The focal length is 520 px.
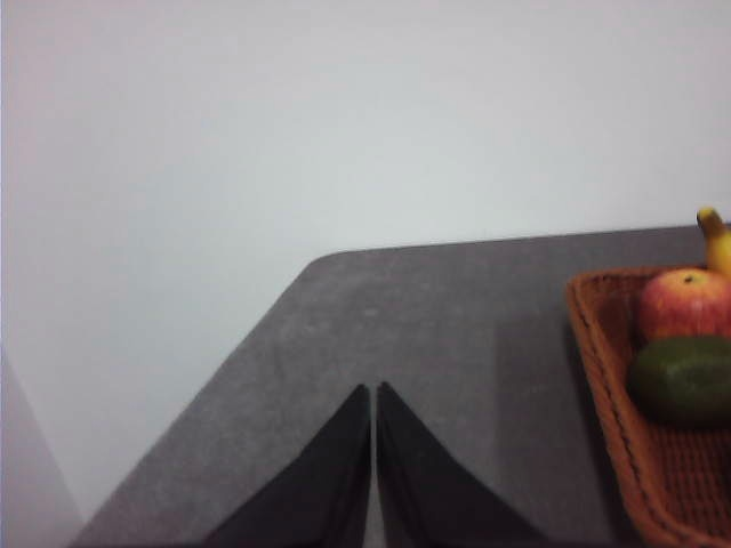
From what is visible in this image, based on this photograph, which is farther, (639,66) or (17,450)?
(17,450)

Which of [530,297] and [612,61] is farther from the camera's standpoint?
[612,61]

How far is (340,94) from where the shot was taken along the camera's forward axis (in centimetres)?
70.9

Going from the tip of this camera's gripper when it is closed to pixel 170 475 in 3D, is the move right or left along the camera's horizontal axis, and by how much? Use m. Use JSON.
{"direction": "left", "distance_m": 0.152}

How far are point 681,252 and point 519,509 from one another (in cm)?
44.0

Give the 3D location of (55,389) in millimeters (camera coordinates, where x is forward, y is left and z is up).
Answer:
(949, 581, -210)

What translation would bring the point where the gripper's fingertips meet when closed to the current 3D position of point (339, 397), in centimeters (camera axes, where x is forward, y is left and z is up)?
(32.1, 3.1, -7.6)

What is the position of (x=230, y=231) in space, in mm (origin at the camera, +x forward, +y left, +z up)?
(804, 223, 67)

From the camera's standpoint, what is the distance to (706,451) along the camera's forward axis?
317 mm

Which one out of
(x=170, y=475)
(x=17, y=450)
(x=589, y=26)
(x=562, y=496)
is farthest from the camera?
(x=17, y=450)

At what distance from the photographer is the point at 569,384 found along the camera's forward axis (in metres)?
0.41

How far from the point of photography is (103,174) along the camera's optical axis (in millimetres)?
797

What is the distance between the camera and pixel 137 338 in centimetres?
89.0

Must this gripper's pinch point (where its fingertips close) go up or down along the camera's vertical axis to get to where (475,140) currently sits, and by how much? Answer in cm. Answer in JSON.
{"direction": "up", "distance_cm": 21.0}

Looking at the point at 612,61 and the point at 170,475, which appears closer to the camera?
the point at 170,475

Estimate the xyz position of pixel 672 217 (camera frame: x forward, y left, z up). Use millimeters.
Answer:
(693, -395, 76)

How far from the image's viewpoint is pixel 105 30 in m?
0.72

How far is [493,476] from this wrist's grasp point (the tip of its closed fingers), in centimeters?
24.8

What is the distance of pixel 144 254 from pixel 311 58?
0.41 metres

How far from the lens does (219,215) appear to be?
797 mm

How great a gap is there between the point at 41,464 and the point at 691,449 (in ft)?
3.70

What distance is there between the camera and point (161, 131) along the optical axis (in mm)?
763

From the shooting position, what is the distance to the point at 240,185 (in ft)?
2.55

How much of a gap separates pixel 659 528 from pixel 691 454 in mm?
125

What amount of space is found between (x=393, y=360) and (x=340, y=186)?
1.139 feet

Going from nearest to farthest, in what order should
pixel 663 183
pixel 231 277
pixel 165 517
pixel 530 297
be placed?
pixel 165 517
pixel 530 297
pixel 663 183
pixel 231 277

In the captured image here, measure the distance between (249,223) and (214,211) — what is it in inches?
2.24
